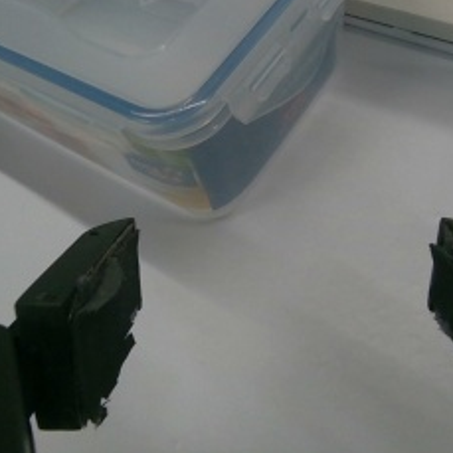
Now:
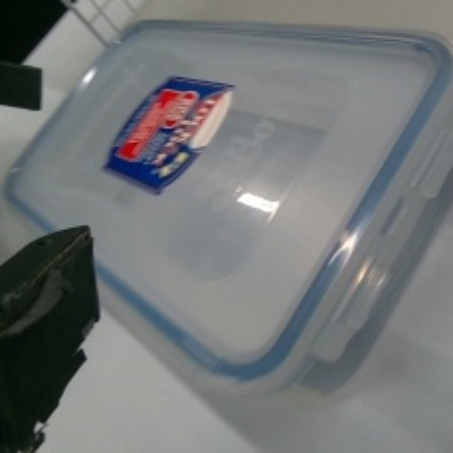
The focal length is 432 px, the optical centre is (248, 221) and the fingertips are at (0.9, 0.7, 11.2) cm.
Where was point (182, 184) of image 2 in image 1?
out of view
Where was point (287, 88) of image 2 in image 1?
out of view
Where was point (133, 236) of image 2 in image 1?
[49, 26]
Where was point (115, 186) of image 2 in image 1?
out of view
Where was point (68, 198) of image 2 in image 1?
out of view
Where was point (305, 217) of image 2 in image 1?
out of view
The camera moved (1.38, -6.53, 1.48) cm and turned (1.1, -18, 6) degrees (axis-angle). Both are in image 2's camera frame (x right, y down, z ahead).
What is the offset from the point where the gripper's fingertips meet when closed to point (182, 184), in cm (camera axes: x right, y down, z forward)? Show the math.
Same point in image 1: out of view, so can't triangulate
Depth by eye ≈ 14.8 cm
Right of the camera = (x − centre x) × depth ÷ focal length = (182 − 248) × 14.8 ÷ 432 = -2.3 cm
Down from the camera = (y − centre y) × depth ÷ focal length = (184 − 221) × 14.8 ÷ 432 = -1.3 cm
Offset = (right, down, depth) − fingertips = (-2.3, -1.3, 14.8) − (0.9, 0.7, 11.2) = (-3.2, -2.0, 3.6) cm
Between the fingers? no
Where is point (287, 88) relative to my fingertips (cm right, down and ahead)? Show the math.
Same point in image 1: out of view, so can't triangulate
Depth by eye ≈ 14.7 cm
Right of the camera = (x − centre x) × depth ÷ focal length = (287 − 248) × 14.7 ÷ 432 = 1.3 cm
Down from the camera = (y − centre y) × depth ÷ focal length = (88 − 221) × 14.7 ÷ 432 = -4.5 cm
Offset = (right, down, depth) − fingertips = (1.3, -4.5, 14.7) − (0.9, 0.7, 11.2) = (0.4, -5.2, 3.5) cm
Between the fingers? no
